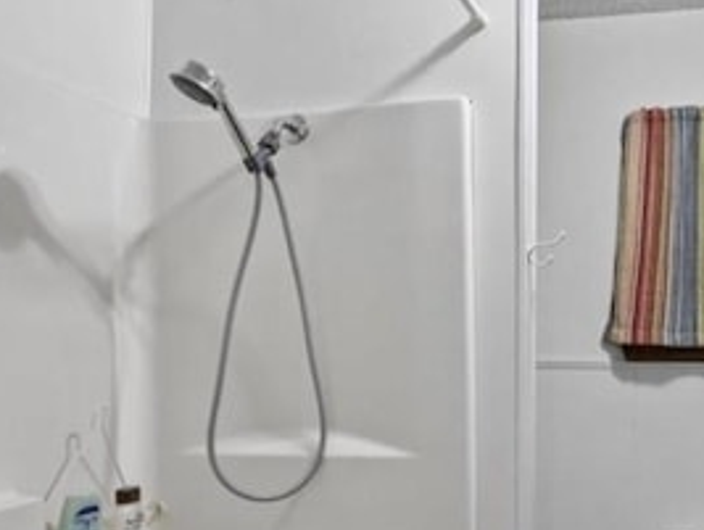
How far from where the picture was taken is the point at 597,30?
2.84 metres

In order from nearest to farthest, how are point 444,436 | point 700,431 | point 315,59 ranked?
point 444,436 < point 315,59 < point 700,431

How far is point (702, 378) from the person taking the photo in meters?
2.53

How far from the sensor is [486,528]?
165 cm

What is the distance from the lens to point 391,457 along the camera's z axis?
1695 millimetres

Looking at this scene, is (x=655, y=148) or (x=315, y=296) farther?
(x=655, y=148)

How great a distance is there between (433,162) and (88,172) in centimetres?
72

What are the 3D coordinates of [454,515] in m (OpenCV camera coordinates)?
(0.22, 0.53, 1.62)

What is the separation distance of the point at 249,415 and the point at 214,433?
0.08 metres

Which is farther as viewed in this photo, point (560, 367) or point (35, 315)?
point (560, 367)

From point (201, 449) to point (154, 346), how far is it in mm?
263

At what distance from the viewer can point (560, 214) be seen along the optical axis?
2818mm

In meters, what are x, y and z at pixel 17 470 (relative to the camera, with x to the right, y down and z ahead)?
(-0.59, 0.39, 1.60)

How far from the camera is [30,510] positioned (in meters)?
1.51

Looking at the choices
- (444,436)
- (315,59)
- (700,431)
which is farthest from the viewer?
(700,431)

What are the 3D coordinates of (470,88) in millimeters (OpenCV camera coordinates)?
(270, -383, 1784)

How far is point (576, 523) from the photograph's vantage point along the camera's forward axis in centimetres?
264

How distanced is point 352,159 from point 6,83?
0.64 metres

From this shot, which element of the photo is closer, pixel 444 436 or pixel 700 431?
pixel 444 436

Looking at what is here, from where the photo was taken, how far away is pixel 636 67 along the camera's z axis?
2765 millimetres

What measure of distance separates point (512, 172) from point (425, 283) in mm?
307

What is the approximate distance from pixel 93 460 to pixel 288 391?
41 cm

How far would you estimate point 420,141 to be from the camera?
1.74 m
